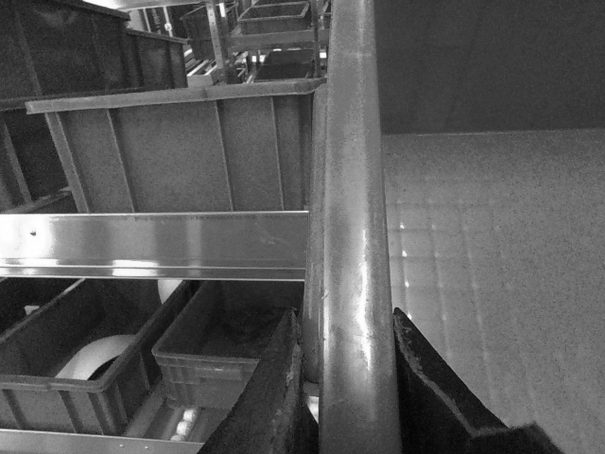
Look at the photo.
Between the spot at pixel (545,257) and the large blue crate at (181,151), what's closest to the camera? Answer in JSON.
{"answer": "spot at pixel (545,257)"}
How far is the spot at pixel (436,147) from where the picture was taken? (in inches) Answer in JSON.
{"answer_in": 11.4}
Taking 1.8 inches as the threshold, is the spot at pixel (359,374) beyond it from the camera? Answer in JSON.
{"answer": true}
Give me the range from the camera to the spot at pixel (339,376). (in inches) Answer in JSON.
{"answer_in": 3.0}
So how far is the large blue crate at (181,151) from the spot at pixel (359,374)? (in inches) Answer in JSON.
{"answer_in": 17.7}
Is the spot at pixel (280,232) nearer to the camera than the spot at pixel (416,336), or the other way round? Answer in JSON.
{"answer": "spot at pixel (416,336)"}
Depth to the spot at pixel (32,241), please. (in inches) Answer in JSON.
{"answer_in": 21.4}
